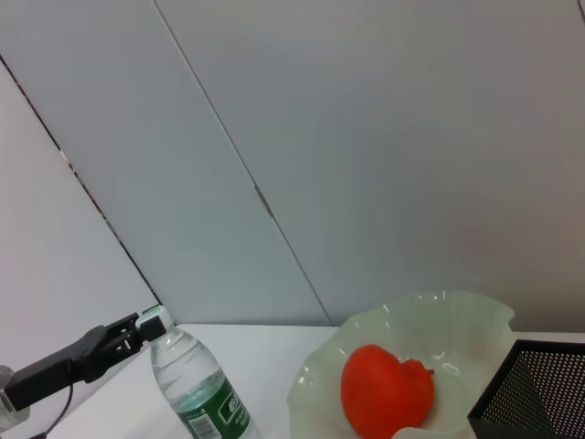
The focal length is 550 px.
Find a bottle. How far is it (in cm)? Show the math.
Position in the image: (197, 389)
Edges: (166, 397), (217, 363)
Size in the image = √((217 - 166)² + (397 - 363)²) = 61 px
Physical size ≈ 5.8 cm
Distance from the camera = focal length · physical size / size in the image = 550 · 5.8 / 61 = 52.3 cm
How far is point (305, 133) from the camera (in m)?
0.596
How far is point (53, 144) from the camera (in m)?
0.920
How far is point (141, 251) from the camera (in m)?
0.951
